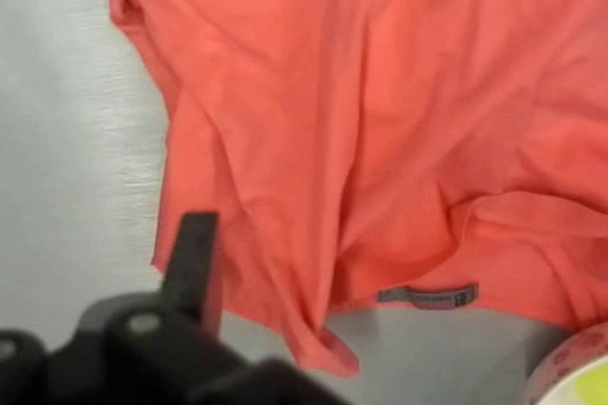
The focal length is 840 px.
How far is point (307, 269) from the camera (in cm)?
49.4
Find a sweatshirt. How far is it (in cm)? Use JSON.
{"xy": [460, 62], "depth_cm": 43.2}
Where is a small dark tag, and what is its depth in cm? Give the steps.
Pixel: (427, 296)
Edges: (376, 300), (477, 296)
Size in the image = sqrt((477 - 376)**2 + (300 - 296)**2) = 101 px
True size ~ 6.5 cm
Distance = focal length * true size / size in the image = 840 * 6.5 / 101 = 54.1 cm
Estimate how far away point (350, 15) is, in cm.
43.6
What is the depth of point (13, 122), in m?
0.518
